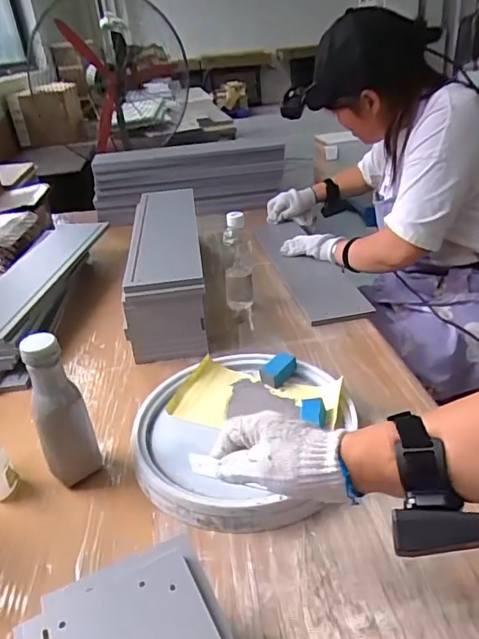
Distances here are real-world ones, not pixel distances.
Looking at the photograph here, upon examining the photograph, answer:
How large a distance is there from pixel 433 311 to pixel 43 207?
1298 millimetres

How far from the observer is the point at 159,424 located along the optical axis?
0.69 m

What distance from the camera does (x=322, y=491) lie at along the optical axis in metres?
0.41

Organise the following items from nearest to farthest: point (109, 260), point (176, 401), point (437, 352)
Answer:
point (176, 401)
point (437, 352)
point (109, 260)

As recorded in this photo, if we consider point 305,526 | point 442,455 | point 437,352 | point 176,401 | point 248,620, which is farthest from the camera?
point 437,352

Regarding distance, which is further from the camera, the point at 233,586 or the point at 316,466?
the point at 233,586

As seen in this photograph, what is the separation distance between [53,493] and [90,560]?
127 mm

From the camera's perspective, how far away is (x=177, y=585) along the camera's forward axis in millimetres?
397

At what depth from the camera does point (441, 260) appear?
1.07 meters

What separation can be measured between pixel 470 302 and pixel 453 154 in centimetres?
30.7

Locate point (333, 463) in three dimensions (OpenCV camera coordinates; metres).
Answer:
(0.076, 0.117, 0.398)

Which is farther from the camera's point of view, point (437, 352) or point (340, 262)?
point (340, 262)

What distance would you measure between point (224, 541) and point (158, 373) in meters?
0.35

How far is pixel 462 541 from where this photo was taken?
14.40 inches

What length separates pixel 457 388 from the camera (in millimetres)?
995

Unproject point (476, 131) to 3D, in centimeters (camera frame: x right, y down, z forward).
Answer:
(47.4, -37.6, 98.2)

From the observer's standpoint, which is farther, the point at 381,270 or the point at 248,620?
the point at 381,270

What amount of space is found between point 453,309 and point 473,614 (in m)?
0.70

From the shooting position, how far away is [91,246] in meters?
1.37

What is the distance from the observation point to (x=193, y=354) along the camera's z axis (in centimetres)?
87.9

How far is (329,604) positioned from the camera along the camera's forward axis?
0.47 m

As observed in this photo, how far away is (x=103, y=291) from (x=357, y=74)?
822 mm

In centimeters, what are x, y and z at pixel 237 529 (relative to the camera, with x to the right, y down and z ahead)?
(-0.2, 23.5, 54.7)
